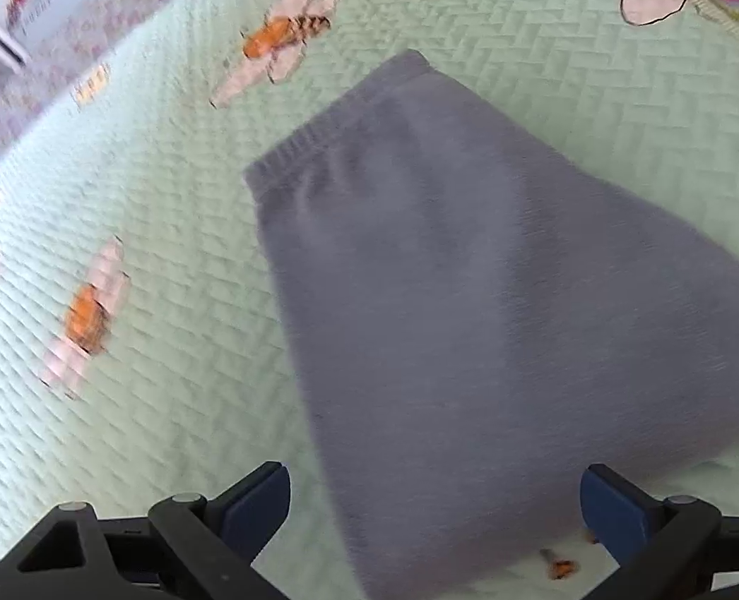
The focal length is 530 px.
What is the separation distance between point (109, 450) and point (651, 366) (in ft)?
1.057

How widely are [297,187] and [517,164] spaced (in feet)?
0.382

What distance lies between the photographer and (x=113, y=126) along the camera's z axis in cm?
54.3

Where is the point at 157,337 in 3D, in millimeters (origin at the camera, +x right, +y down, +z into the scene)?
(-144, 23, 336)

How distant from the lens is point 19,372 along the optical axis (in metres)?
0.420

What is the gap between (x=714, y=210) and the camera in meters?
0.203

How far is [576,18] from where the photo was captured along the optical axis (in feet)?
0.947

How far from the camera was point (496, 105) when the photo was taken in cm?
28.7

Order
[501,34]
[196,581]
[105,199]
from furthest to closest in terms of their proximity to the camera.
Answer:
[105,199] → [501,34] → [196,581]

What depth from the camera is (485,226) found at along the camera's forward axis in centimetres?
20.8

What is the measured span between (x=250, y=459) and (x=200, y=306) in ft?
0.372

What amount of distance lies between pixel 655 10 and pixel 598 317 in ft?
0.753

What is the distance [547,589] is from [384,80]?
0.819ft

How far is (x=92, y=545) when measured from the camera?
73mm

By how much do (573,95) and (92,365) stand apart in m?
0.374

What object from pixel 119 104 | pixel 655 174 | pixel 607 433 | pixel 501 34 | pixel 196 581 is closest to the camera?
pixel 196 581

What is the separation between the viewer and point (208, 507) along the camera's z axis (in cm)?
10.0

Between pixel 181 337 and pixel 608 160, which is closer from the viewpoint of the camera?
pixel 608 160

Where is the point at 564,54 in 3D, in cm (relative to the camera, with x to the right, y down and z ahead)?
(11.3, -15.2, 28.0)

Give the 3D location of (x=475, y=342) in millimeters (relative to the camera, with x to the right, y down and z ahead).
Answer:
(40, 16, 194)

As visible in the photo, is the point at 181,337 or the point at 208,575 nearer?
the point at 208,575

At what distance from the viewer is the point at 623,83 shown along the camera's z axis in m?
0.253

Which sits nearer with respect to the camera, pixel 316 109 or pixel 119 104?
pixel 316 109
